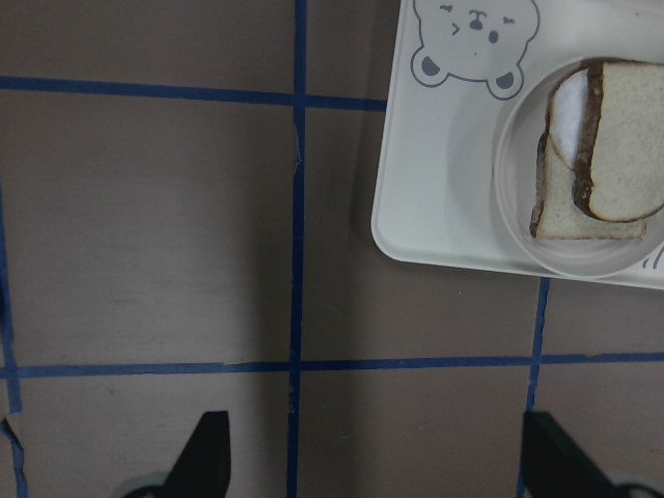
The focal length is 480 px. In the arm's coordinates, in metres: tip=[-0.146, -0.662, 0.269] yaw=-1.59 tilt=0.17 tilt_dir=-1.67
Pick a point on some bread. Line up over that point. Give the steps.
Bread: pixel (618, 165)
Where the gripper would land: (300, 277)
Offset right in the picture ~ 0.268 m
Offset up in the picture ~ 0.092 m
Picture right, in the arm's axes = (cos(yaw), sin(yaw)) = (cos(-1.59), sin(-1.59)) = (-0.019, -1.000)
Picture up, in the arm's axes = (-sin(yaw), cos(yaw)) = (1.000, -0.019)
Move = offset right * picture right + offset up * picture up = 0.268 * (-0.019, -1.000) + 0.092 * (1.000, -0.019) = (0.087, -0.270) m
New position = tip + move = (-0.146, -0.662) + (0.087, -0.270) = (-0.059, -0.932) m
Length of the move = sqrt(0.087**2 + (-0.270)**2) = 0.284 m
Lined up before moving (within 0.02 m)? 0.284 >= 0.02, so no
